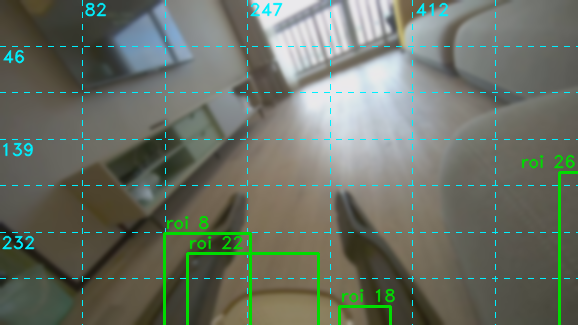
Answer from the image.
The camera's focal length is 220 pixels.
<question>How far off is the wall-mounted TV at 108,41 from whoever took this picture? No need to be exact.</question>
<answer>About 1.4m.</answer>
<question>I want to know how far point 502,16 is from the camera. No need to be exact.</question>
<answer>About 0.9m.</answer>
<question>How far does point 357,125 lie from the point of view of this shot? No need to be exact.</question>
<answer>About 1.4m.</answer>
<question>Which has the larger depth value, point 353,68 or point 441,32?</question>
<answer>Point 353,68.</answer>
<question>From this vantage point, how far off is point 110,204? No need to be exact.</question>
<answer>About 1.2m.</answer>
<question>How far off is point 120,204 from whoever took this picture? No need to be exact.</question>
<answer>About 1.1m.</answer>
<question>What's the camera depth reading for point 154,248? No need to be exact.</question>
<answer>About 1.2m.</answer>
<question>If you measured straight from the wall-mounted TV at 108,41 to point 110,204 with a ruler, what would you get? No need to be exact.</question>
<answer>About 1.1m.</answer>
